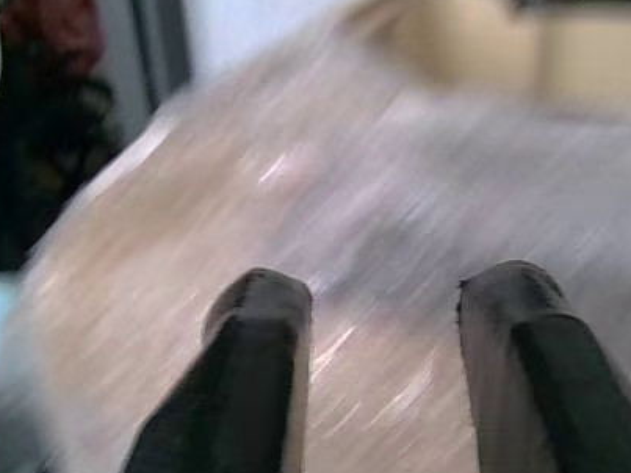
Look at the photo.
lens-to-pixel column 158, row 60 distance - 74.5 centimetres
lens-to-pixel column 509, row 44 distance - 40.5 centimetres
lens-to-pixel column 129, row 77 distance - 74.5 centimetres
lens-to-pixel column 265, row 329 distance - 7.5 centimetres
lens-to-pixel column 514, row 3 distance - 39.5 centimetres
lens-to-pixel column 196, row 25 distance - 71.2 centimetres
